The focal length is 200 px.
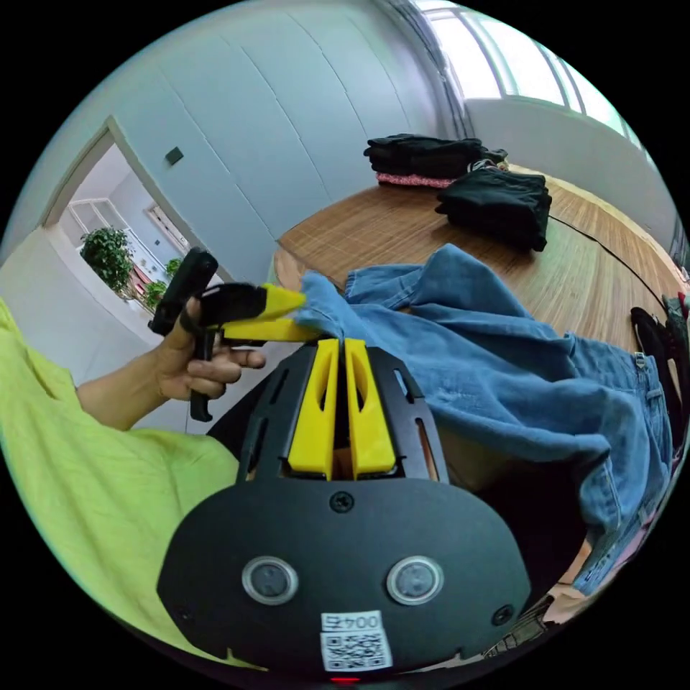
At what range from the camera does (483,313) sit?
28.5 centimetres

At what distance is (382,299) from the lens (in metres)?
0.42

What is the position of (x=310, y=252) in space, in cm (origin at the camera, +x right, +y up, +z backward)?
(-14.2, 38.4, -71.6)

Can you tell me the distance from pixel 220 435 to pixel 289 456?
27.9 cm

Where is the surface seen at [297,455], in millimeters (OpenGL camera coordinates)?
(-17, -35, -62)

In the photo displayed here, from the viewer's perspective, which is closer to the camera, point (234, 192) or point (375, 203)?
point (375, 203)

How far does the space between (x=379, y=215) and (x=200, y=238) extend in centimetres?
149.1

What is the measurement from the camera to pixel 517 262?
1.200 feet

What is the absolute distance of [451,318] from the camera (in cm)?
31.5

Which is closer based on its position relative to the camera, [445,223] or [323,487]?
[323,487]

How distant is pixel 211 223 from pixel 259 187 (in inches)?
19.17

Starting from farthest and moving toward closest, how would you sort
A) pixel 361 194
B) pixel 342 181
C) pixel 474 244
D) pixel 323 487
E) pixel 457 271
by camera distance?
1. pixel 342 181
2. pixel 361 194
3. pixel 474 244
4. pixel 457 271
5. pixel 323 487

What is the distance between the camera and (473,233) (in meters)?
0.47

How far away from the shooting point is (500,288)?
0.28 meters

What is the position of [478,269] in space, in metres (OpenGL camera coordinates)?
(0.230, 0.145, -0.291)

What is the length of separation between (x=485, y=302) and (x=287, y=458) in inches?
14.61

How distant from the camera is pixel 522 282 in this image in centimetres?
33.5

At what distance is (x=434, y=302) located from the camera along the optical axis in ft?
1.14

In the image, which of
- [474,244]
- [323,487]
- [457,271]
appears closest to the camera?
[323,487]

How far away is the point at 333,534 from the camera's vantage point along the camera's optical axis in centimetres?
3.9

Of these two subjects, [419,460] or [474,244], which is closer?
[419,460]

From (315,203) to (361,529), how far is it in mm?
2001

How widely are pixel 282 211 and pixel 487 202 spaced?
62.97 inches
